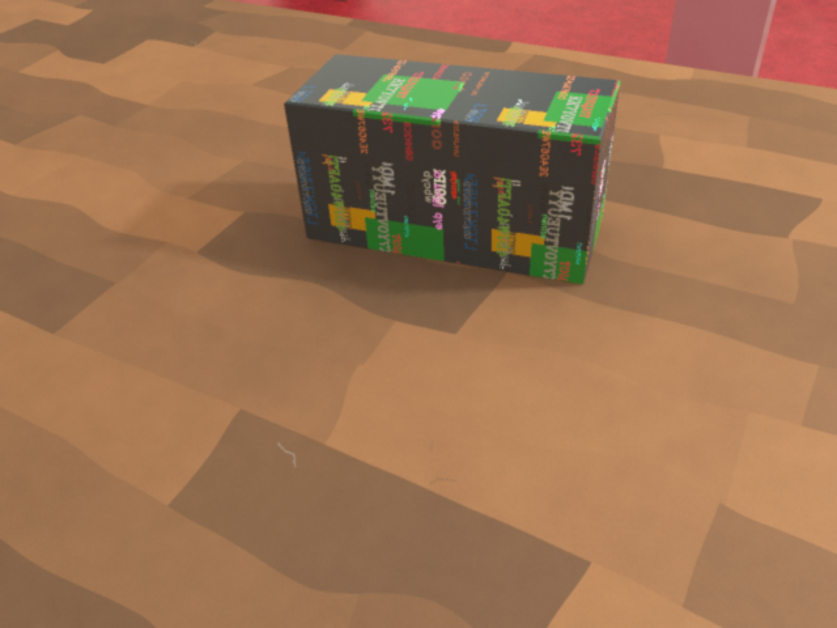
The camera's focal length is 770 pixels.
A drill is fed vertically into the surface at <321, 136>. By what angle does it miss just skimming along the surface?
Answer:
About 0°.
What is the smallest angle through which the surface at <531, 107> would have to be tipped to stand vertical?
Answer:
About 90°.
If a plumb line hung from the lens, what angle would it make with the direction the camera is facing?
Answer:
About 50°.
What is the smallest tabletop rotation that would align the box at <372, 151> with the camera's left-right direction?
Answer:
About 19°.
